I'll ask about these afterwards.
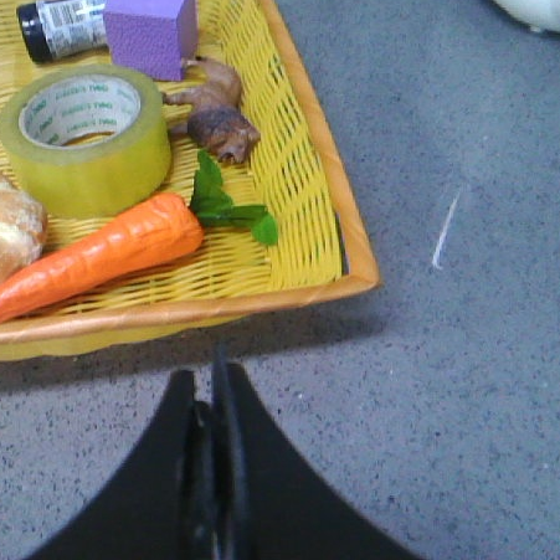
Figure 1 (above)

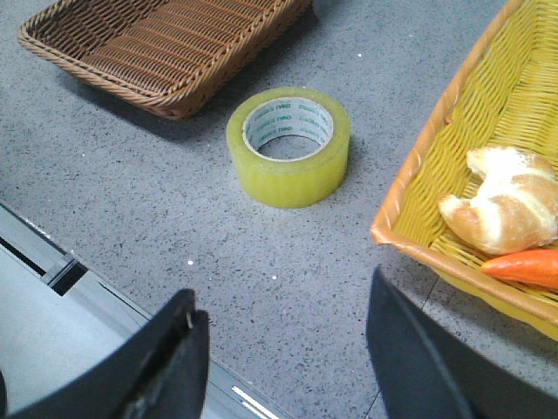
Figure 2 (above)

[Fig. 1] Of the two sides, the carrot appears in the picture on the left.
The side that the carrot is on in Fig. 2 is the right.
